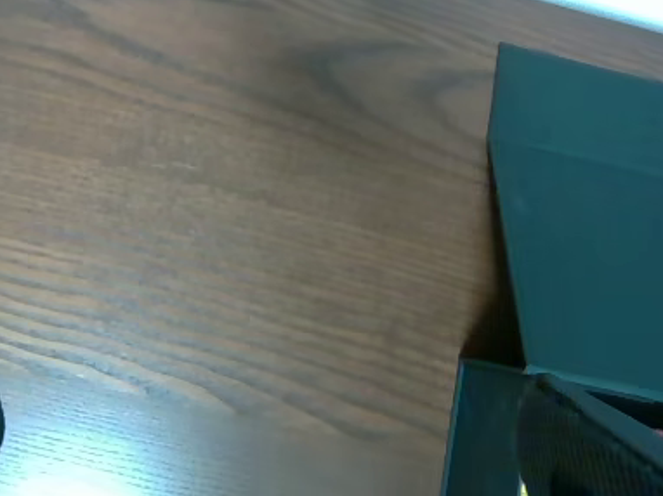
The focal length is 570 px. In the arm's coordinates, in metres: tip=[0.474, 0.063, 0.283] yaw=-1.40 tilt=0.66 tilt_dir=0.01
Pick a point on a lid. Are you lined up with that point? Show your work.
Lid: at (649, 307)
Spot straight below the gripper: (198, 333)
Error right in the picture: about 0.284 m
Error up in the picture: about 0.018 m
Picture right, in the arm's axes = (cos(yaw), sin(yaw)) = (cos(-1.40), sin(-1.40)) = (0.170, -0.985)
Picture up, in the arm's axes = (-sin(yaw), cos(yaw)) = (0.985, 0.170)
Move = error right * picture right + error up * picture up = 0.284 * (0.170, -0.985) + 0.018 * (0.985, 0.170) = (0.066, -0.277) m
Goal = tip + move = (0.474, 0.063) + (0.066, -0.277) = (0.540, -0.214) m
Length of the move = sqrt(0.066^2 + (-0.277)^2) = 0.285 m
Lined up (within 0.02 m)? 0.285 >= 0.02, so no
